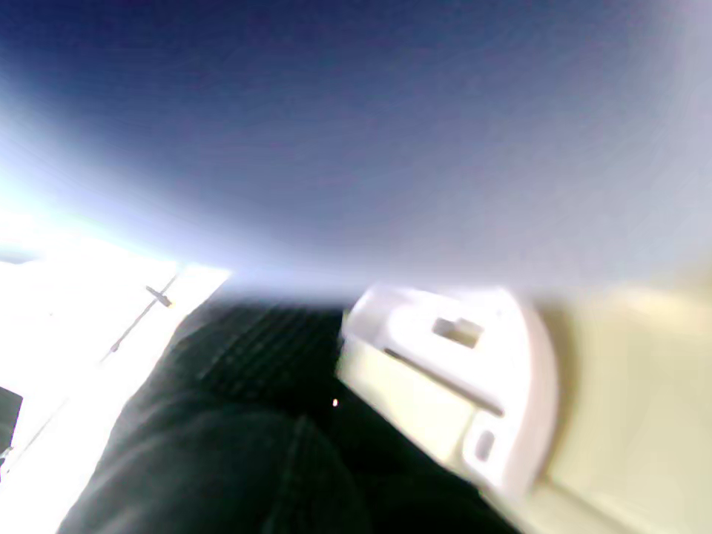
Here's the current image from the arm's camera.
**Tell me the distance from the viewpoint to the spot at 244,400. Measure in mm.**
62 mm

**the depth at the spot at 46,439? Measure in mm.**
835 mm

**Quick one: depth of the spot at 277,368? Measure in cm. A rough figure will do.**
7 cm

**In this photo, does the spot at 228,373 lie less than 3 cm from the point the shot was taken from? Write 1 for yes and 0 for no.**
0

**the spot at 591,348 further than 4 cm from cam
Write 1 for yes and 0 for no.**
1

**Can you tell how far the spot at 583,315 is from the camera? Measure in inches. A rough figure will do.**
3 in

